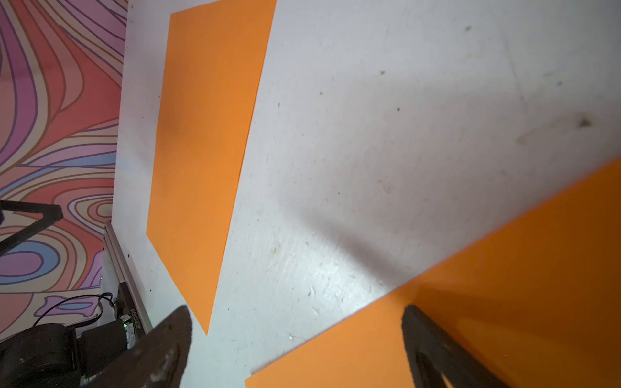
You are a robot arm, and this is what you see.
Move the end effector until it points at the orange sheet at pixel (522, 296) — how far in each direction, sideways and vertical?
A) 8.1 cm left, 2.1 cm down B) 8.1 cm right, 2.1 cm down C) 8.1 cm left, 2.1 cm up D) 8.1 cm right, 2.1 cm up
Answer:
D
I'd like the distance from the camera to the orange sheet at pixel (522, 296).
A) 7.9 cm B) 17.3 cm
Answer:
A
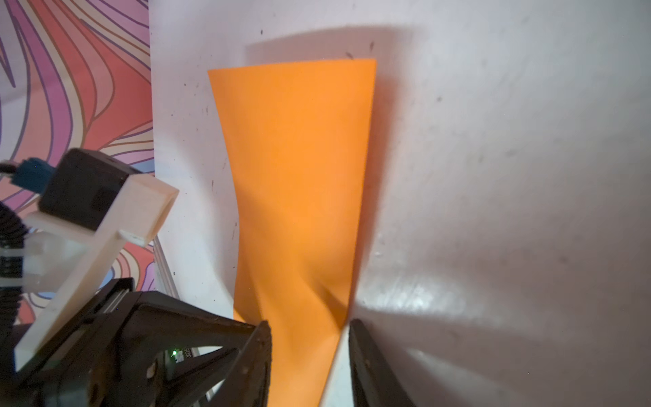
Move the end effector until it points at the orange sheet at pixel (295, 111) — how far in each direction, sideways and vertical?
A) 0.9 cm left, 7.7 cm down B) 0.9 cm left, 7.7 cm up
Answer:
B
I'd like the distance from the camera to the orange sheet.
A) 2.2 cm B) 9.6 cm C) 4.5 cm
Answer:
B
